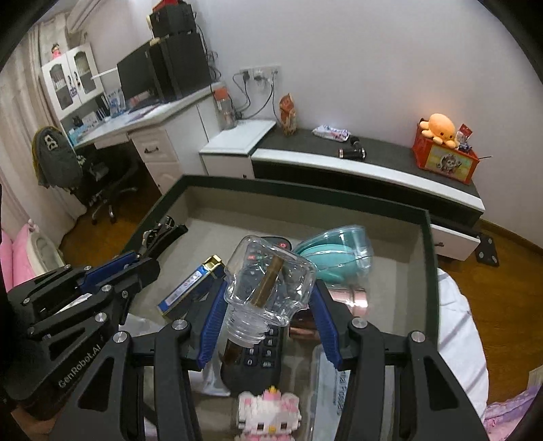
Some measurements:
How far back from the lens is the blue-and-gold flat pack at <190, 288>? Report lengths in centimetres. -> About 17.8 cm
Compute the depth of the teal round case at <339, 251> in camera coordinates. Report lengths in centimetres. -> About 15.0 cm
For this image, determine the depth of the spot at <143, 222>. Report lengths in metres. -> About 0.199 m
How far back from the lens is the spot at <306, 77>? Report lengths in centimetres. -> About 84.4 cm
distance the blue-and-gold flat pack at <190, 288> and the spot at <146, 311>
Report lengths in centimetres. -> About 6.9 cm
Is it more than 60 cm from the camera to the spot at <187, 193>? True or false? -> False
